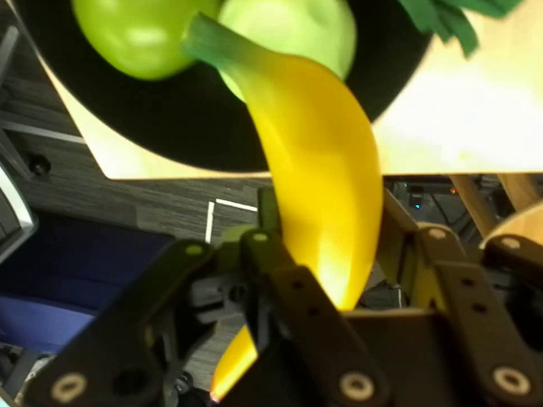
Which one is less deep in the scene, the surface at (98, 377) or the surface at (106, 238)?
Going with the surface at (98, 377).
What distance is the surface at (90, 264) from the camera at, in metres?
It's about 1.64 metres away.
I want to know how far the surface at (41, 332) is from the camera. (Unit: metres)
Somewhere near 1.67 metres.
